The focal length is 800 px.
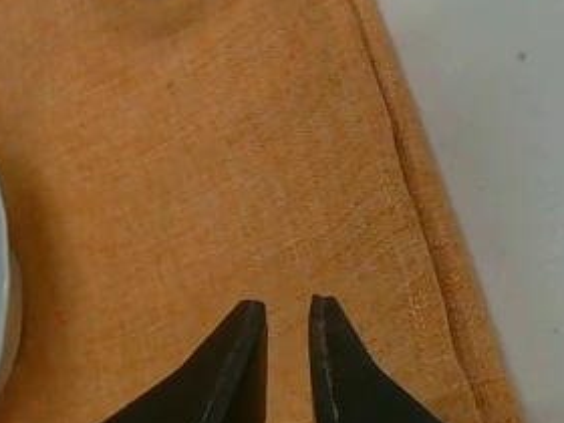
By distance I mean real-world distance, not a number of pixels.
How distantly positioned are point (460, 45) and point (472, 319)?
92mm

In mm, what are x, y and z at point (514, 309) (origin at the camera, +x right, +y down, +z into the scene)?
(71, 30, 239)

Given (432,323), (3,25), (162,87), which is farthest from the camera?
(3,25)

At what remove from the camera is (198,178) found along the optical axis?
309mm

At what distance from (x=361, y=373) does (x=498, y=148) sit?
0.541 feet

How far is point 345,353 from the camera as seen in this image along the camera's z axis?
0.11 meters

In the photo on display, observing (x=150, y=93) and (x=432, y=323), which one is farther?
(x=150, y=93)

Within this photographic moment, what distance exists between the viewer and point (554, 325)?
231 millimetres

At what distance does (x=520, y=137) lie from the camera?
24.8cm

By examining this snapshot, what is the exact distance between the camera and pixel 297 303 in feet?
0.89

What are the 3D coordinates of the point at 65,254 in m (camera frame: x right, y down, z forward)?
(-0.091, 0.018, 0.340)

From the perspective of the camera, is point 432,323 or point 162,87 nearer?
point 432,323

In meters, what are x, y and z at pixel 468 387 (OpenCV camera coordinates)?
(0.051, 0.048, 0.216)

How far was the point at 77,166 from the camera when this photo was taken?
13.47 inches

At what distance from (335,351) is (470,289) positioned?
13.8 centimetres

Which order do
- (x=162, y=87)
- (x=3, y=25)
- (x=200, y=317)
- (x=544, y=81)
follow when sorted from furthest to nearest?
1. (x=3, y=25)
2. (x=162, y=87)
3. (x=200, y=317)
4. (x=544, y=81)

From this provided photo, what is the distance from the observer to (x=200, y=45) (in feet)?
1.06

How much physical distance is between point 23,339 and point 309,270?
14.8cm

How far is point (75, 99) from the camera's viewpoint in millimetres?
347

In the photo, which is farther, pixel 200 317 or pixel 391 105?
pixel 200 317

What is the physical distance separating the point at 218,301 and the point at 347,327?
172 mm

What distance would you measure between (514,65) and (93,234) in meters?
0.18

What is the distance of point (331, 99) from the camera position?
26.6 centimetres
